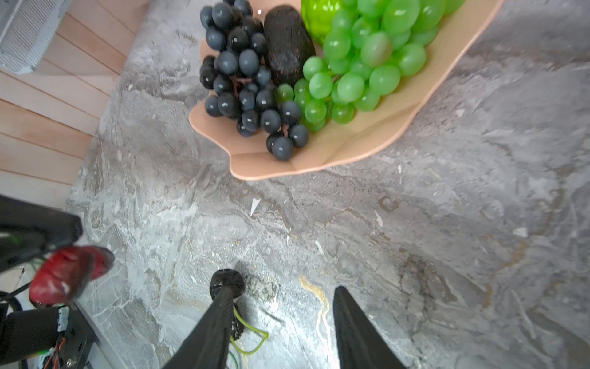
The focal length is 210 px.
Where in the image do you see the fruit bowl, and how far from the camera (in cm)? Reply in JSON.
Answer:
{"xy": [319, 163], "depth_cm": 14.9}

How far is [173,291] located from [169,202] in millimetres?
113

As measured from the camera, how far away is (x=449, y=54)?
124 mm

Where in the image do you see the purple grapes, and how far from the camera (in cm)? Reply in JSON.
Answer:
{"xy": [249, 80], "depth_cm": 19.9}

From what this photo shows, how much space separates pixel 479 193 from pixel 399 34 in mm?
113

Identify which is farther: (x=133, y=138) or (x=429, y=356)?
(x=133, y=138)

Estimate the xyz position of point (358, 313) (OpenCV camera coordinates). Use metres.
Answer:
(0.028, 0.045, 0.075)

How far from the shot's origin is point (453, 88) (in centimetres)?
16.6

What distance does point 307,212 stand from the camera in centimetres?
19.8

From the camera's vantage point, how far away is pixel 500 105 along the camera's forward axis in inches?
5.87

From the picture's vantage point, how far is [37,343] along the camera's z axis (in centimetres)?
29.7

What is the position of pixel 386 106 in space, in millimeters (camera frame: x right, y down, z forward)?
(78, -52, 152)

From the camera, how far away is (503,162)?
0.460ft

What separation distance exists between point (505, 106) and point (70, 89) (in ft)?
2.708

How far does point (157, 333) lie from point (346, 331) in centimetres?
26.7

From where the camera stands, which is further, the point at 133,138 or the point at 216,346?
the point at 133,138

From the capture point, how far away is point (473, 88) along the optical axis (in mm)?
160

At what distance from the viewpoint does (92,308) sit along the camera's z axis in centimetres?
32.6

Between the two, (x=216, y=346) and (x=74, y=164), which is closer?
(x=216, y=346)
